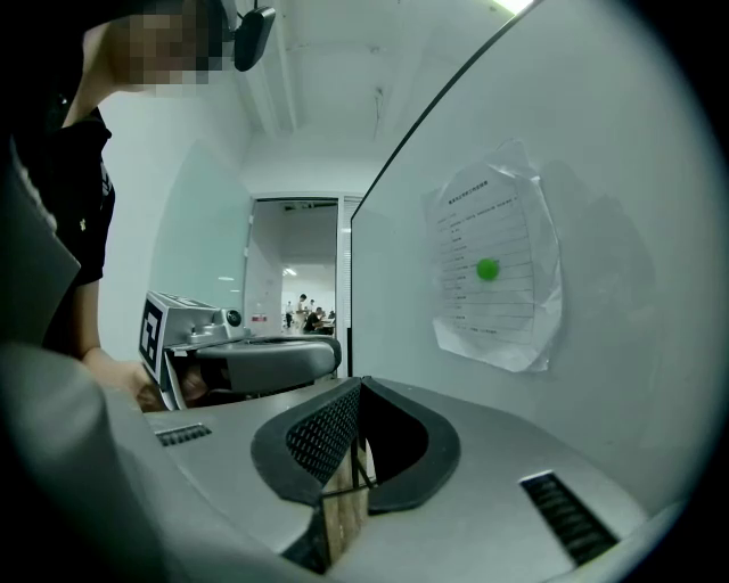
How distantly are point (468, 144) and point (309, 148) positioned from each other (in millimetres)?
2223

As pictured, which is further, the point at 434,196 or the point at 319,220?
the point at 319,220

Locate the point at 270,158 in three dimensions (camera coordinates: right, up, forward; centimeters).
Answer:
(-112.1, 155.8, 159.7)

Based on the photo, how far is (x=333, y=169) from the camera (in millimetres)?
1683

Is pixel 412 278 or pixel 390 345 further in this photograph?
pixel 390 345

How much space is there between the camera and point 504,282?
0.190 meters

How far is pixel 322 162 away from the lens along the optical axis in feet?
5.499

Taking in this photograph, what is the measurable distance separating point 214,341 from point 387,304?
1.378ft

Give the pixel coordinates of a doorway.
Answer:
(295,285)

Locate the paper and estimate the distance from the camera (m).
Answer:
(497, 273), 0.200 m

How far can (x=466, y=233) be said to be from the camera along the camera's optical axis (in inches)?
9.63

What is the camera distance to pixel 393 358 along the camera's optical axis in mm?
445

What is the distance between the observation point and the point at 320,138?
169.4 cm

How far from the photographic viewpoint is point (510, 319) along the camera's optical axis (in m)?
0.179

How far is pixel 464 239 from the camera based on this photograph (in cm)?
25.0

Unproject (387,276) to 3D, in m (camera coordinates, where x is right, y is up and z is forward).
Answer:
(0.066, 0.040, 0.493)

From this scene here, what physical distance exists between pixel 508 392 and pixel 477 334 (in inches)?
3.64

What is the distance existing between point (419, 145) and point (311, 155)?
1965 mm

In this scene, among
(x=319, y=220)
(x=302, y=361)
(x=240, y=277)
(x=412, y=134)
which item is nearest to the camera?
(x=302, y=361)
